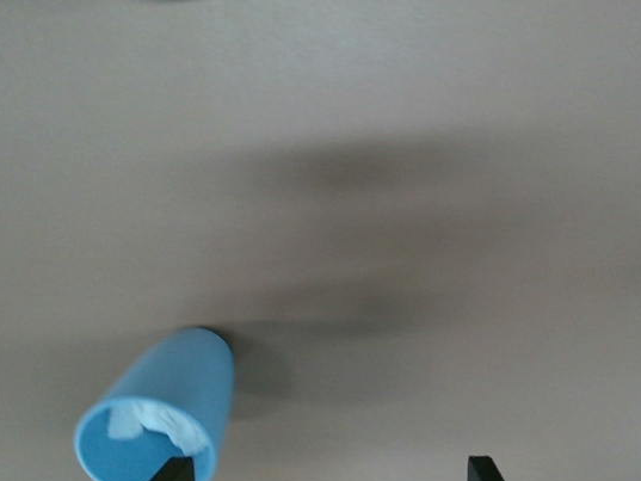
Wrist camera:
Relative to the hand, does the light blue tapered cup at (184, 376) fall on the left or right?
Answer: left
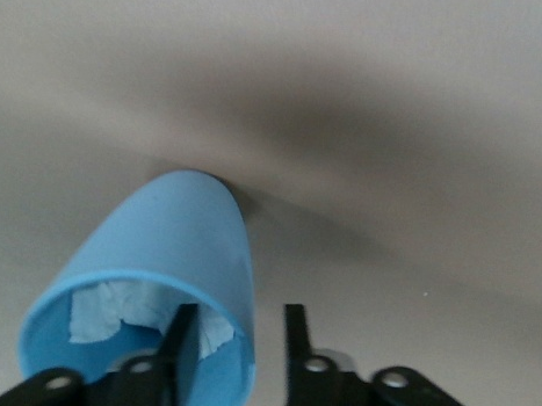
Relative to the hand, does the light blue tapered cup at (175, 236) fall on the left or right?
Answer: left
